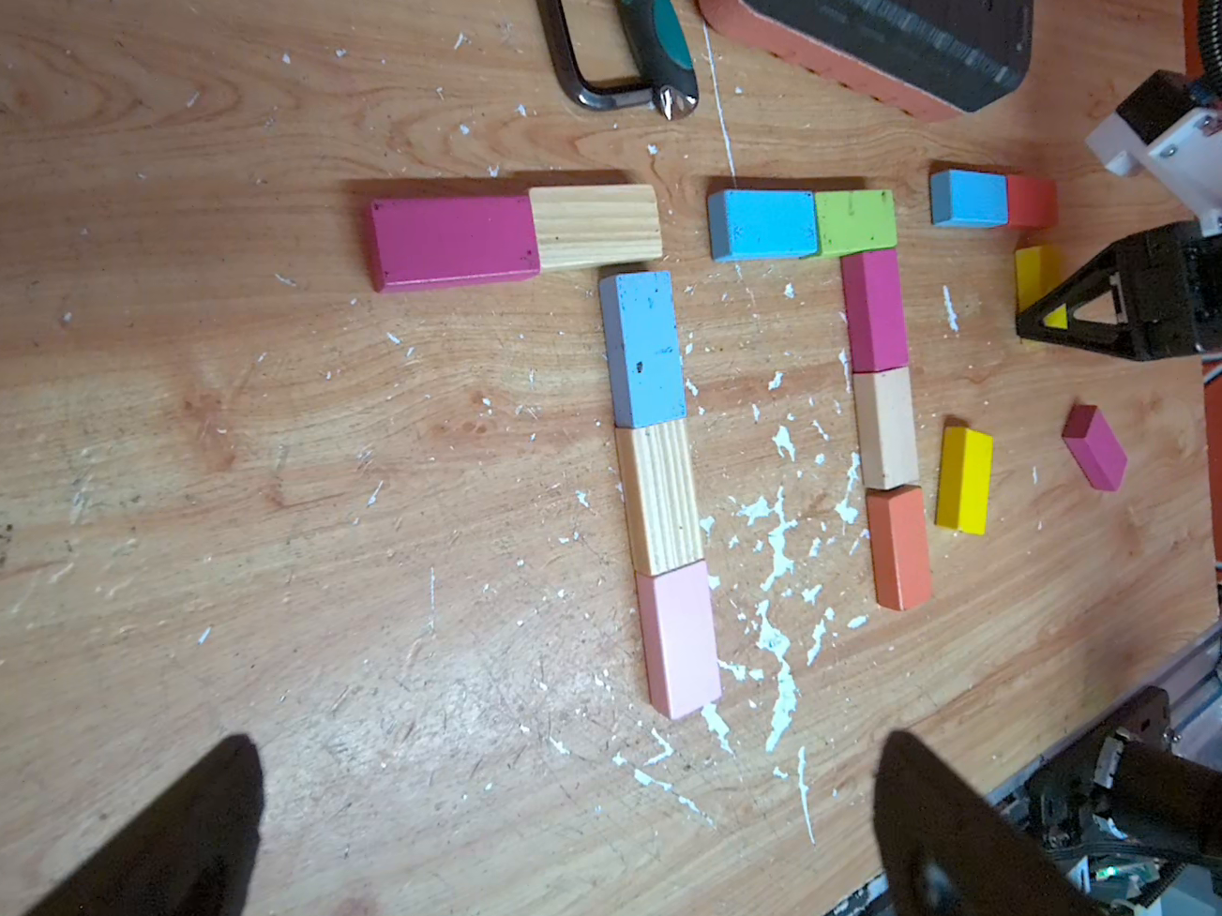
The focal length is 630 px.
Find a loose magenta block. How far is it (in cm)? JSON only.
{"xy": [1094, 448], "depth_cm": 44.7}
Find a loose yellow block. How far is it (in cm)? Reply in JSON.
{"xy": [963, 481], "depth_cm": 37.2}
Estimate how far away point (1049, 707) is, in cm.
44.1
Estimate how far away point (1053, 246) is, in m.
0.443
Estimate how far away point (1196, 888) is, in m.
0.548
